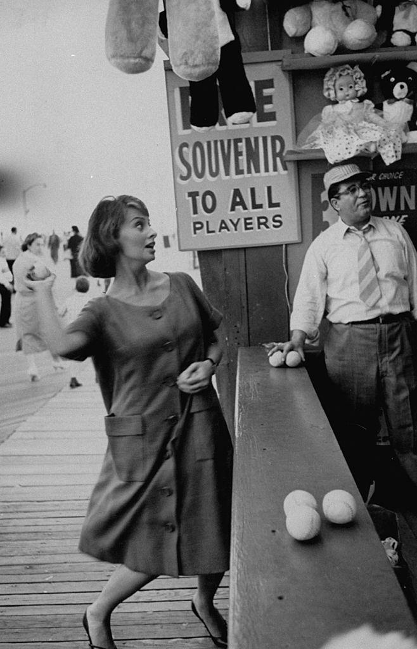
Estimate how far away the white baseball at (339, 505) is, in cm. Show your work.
Endpoints: (339, 489), (339, 525)
Physical size ≈ 6.3 cm
Size in pixels = 525 − 489 = 36 px
Focal length ≈ 650 px
Distance = focal length × physical size / size in pixels = 650 × 6.3 / 36 = 113.8 cm
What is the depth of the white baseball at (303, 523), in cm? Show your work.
Endpoints: (303, 505), (303, 542)
Physical size ≈ 6.2 cm
Size in pixels = 542 − 505 = 37 px
Distance = focal length × physical size / size in pixels = 650 × 6.2 / 37 = 108.9 cm
